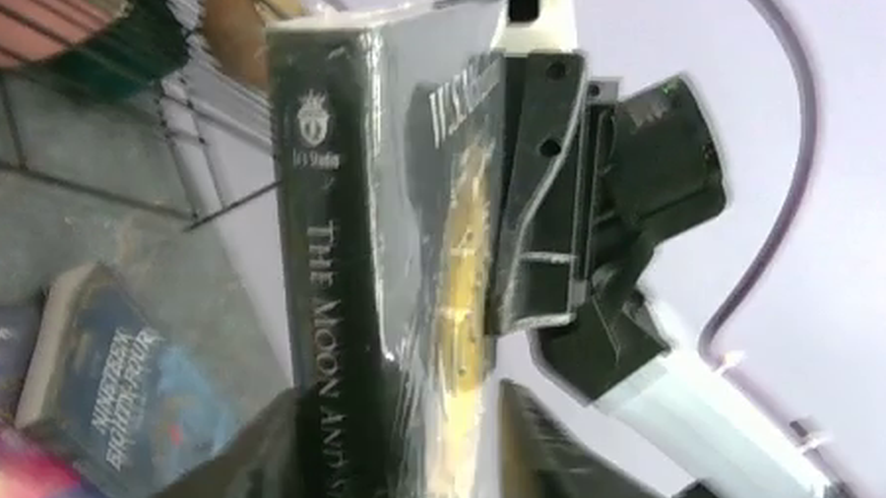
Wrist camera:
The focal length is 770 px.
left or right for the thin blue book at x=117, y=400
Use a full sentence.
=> For alignment with the thin blue book at x=117, y=400, the direction of travel is left.
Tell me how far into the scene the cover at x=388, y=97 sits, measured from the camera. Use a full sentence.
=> The camera is separated from the cover at x=388, y=97 by 110 mm.
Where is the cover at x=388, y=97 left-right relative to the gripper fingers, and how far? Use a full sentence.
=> The lateral shift required before the jaws line up with the cover at x=388, y=97 is 2 mm left.
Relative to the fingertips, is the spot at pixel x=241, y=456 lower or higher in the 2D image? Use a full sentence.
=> In the 2D image, the spot at pixel x=241, y=456 appears lower than the fingertips.
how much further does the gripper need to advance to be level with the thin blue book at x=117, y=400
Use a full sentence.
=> To be level with the thin blue book at x=117, y=400, the gripper must still advance 205 mm.
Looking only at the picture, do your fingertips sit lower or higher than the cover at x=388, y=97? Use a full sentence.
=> In the picture, the fingertips appear lower than the cover at x=388, y=97.
